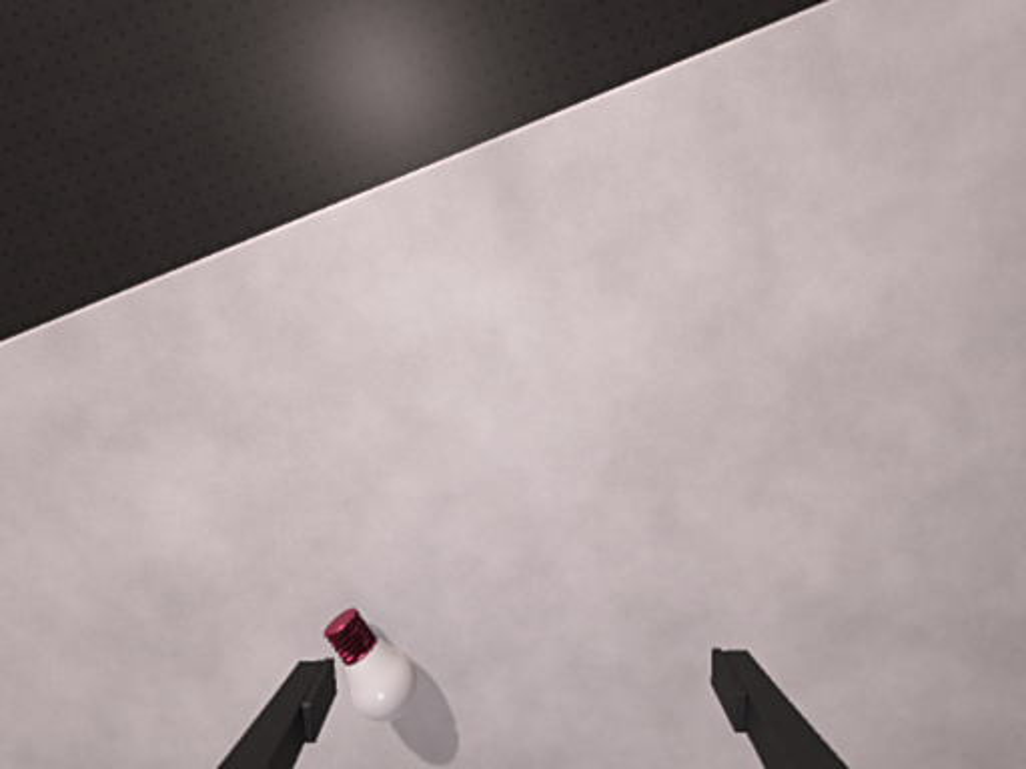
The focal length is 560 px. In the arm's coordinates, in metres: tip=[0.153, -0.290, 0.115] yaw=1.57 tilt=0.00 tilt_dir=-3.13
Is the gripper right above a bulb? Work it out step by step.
Bulb: pixel (373, 667)
Where the gripper would land: (519, 513)
Offset right in the picture ≈ -0.063 m
Offset up in the picture ≈ -0.058 m
Picture right, in the arm's axes = (cos(yaw), sin(yaw)) = (cos(1.57), sin(1.57)) = (0.001, 1.000)
Picture up, in the arm's axes = (-sin(yaw), cos(yaw)) = (-1.000, 0.001)
Move = offset right * picture right + offset up * picture up = -0.063 * (0.001, 1.000) + (-0.058) * (-1.000, 0.001) = (0.058, -0.063) m
Goal = tip + move = (0.153, -0.290) + (0.058, -0.063) = (0.211, -0.353) m
Length of the move = sqrt(0.058^2 + (-0.063)^2) = 0.086 m
Lined up (within 0.02 m)? 0.086 >= 0.02, so no
